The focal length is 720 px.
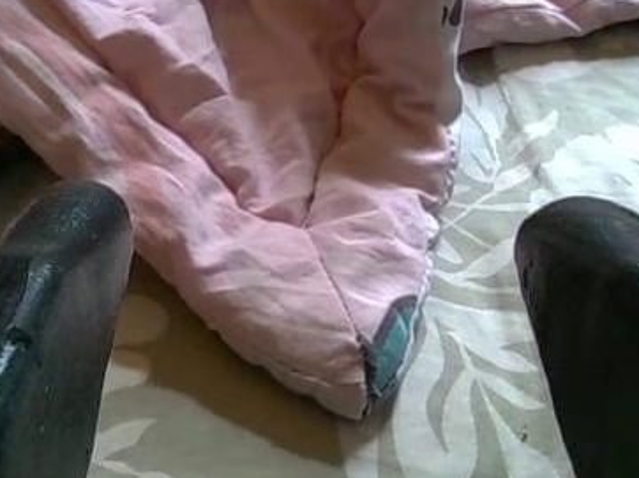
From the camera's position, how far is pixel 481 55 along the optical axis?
380 millimetres

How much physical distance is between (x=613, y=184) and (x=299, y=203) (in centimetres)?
15.1

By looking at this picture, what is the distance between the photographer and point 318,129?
0.943 ft

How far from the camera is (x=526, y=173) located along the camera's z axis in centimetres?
32.5

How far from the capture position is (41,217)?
85mm

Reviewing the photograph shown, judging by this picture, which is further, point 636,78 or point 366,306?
point 636,78

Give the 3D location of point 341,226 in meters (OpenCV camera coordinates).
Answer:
(0.007, -0.005, 0.249)

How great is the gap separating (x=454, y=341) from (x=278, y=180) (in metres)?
0.087

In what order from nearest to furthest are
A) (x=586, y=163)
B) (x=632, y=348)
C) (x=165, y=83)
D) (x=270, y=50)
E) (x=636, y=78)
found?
(x=632, y=348) → (x=165, y=83) → (x=270, y=50) → (x=586, y=163) → (x=636, y=78)

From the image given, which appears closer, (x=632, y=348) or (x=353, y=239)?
(x=632, y=348)

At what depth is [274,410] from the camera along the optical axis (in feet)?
0.757

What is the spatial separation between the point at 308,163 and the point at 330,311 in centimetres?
7.3

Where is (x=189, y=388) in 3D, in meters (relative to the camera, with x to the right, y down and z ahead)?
(-0.043, 0.049, 0.234)

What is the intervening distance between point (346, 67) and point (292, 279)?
0.111 metres

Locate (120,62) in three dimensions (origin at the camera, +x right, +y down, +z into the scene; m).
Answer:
(-0.076, -0.067, 0.261)

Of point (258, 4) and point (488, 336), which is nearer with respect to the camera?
point (488, 336)

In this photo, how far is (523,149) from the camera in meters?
0.336

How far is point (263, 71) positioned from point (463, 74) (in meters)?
0.127

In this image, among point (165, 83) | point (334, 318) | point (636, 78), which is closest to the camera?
point (334, 318)

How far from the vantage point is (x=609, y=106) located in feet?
1.185

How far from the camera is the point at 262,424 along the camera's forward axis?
8.98 inches

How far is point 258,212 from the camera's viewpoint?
0.259 meters

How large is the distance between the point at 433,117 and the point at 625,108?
12.8cm
